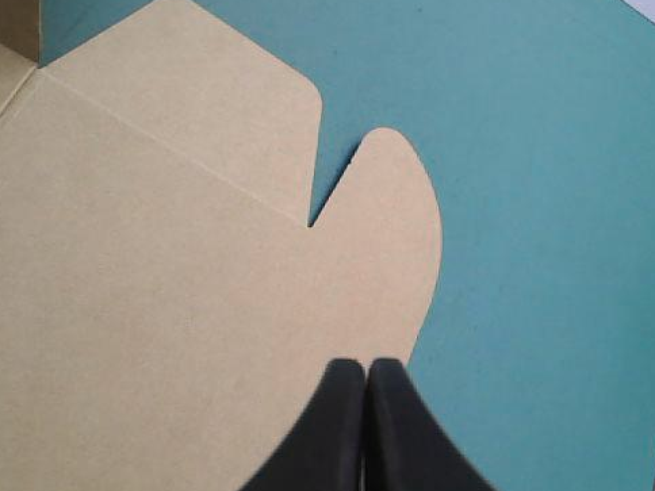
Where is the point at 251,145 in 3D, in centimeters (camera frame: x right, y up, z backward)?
(-5.0, 6.6, -43.9)

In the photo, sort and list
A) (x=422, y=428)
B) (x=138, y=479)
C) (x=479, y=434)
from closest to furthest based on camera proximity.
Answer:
(x=422, y=428)
(x=138, y=479)
(x=479, y=434)

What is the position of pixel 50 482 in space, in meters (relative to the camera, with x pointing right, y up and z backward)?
(-0.141, -0.121, -0.354)

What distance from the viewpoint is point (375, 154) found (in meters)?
0.473

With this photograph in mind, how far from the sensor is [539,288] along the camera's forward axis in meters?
0.497

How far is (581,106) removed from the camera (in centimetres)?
55.8

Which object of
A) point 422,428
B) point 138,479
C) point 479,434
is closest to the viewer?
point 422,428

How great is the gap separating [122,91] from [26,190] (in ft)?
0.273

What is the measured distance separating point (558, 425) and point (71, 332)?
33.0 centimetres

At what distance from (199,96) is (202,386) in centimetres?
18.2

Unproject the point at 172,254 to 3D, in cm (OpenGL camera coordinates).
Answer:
(-9.2, -0.6, -40.4)

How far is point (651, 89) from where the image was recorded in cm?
59.6

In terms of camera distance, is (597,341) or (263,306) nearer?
(263,306)

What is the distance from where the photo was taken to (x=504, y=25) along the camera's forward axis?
21.58 inches

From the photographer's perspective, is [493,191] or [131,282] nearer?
[131,282]

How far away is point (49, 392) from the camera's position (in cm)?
36.3

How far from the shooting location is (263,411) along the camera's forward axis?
1.319 ft

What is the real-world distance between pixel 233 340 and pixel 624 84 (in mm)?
418

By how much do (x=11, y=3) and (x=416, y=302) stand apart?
29.6 centimetres

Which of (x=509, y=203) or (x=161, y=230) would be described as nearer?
(x=161, y=230)

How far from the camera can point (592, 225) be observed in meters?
0.530

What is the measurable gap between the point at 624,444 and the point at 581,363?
2.62 inches

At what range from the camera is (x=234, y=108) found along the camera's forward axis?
44.1cm
